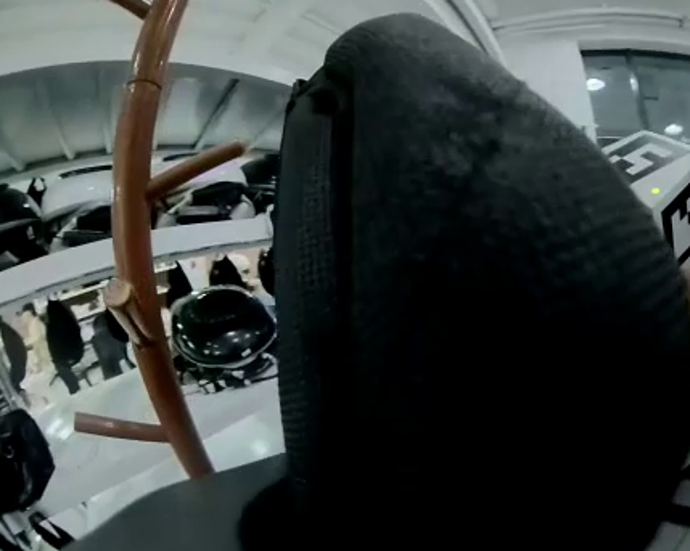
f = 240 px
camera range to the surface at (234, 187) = 580 millimeters
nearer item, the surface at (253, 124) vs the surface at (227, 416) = The surface at (227, 416)
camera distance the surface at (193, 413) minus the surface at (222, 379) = -86 millimeters
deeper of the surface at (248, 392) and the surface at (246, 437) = The surface at (248, 392)
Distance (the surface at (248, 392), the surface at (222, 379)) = 81 millimeters
